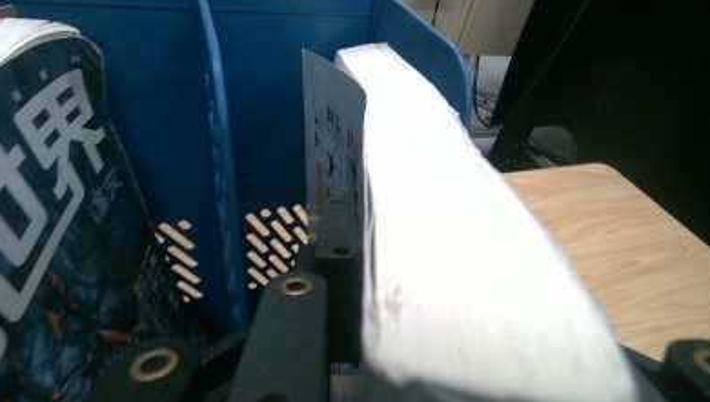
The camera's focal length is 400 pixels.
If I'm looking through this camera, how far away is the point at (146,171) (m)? ~0.204 m.
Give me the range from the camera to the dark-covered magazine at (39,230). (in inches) ~4.8 in.
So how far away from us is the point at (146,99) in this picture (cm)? ~17.8 cm.
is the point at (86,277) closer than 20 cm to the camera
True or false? True.
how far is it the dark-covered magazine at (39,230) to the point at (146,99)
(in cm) ~8.0 cm.
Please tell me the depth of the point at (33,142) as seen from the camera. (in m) ~0.122 m.
